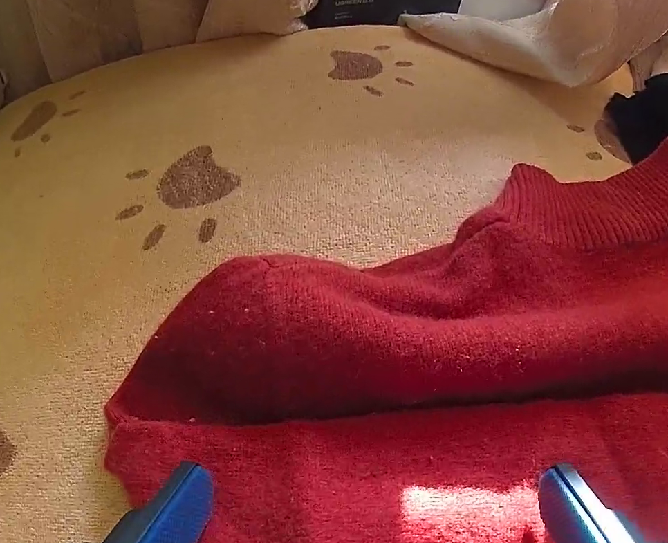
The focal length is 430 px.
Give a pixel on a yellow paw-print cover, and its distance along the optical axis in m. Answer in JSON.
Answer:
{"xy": [299, 149], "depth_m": 0.215}

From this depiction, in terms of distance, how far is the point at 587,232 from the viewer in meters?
0.174

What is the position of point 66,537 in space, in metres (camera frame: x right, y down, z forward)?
(-0.102, 0.090, 0.111)

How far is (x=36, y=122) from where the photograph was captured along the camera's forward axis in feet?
0.813

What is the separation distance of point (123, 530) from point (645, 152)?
33.1 centimetres

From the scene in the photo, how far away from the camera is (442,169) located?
209 mm

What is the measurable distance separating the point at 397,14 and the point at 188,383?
1.015ft

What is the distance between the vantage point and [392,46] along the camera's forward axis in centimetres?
28.3

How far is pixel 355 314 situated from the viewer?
0.124 m

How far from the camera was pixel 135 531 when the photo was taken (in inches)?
2.83

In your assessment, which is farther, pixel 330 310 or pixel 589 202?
pixel 589 202

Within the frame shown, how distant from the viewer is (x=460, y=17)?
27.1 centimetres

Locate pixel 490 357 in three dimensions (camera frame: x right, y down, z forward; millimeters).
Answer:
(47, 25, 120)

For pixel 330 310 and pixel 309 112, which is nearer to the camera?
pixel 330 310

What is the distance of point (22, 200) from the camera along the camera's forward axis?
20.4cm

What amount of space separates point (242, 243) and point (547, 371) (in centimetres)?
13.0

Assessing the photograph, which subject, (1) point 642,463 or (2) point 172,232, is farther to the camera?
(2) point 172,232

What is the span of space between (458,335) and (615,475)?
76mm
